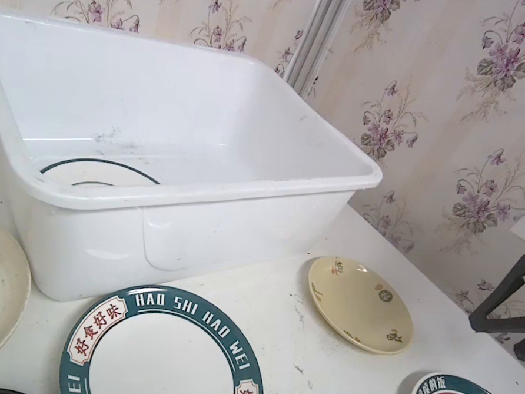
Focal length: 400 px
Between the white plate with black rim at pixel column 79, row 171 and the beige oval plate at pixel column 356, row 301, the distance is 39.7 centimeters.
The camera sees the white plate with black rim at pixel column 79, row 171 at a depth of 50.0 centimeters.
